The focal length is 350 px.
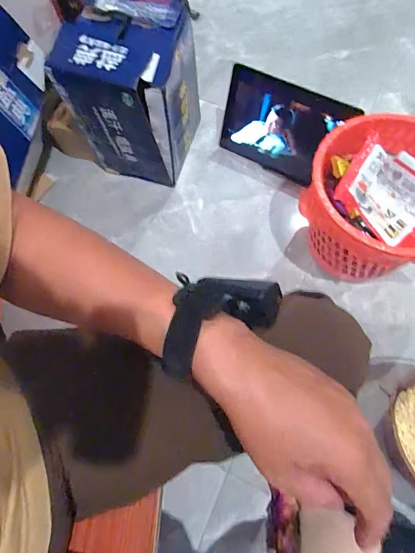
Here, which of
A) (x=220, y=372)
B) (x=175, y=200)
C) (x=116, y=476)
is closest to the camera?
(x=220, y=372)

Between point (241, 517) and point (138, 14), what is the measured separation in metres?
0.95

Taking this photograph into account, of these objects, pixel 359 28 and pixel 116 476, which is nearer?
pixel 116 476

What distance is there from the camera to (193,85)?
74.1 cm

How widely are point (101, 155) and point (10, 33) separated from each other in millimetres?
293

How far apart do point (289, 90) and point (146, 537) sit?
800 mm

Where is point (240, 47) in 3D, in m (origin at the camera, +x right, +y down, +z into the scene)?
(0.111, -0.778, 1.112)

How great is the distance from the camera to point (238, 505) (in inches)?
26.00

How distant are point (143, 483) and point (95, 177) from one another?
788 mm

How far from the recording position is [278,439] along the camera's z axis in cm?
22.6

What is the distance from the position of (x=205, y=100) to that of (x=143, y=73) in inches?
17.55

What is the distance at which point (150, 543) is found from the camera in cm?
45.6

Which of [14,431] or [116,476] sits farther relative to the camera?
[116,476]

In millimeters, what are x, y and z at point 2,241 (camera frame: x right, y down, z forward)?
(-142, -26, 244)

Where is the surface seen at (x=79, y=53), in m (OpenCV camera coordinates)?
(-0.230, -0.403, 0.598)

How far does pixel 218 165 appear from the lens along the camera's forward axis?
90.7cm

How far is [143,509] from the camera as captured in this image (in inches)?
18.76

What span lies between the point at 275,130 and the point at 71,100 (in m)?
0.46

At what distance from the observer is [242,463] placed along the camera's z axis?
669 mm

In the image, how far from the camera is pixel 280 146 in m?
0.83

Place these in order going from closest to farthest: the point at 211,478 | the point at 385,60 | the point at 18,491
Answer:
the point at 18,491
the point at 211,478
the point at 385,60

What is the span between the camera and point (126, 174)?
35.16 inches

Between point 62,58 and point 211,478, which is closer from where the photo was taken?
point 62,58
